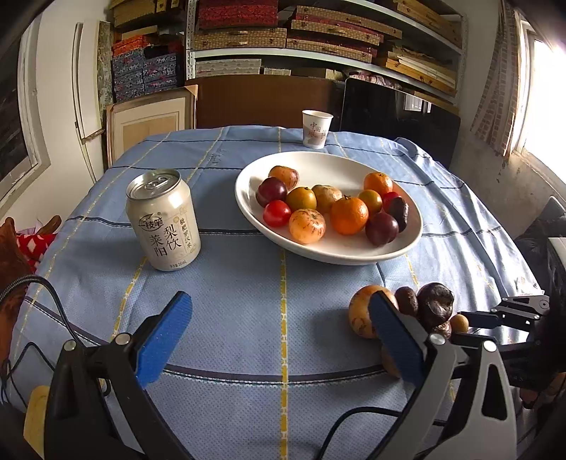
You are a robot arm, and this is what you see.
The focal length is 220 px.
The camera is separated from the point at (359, 246) by 0.241 m.
Measured point to point, the point at (105, 319) and the point at (312, 126) are 0.509 m apart.
The additional distance from the camera to the point at (105, 319), beyond the point at (261, 409), is 0.031 m.
In this photo, of the point at (312, 126) and the point at (356, 400), the more distant one is the point at (312, 126).
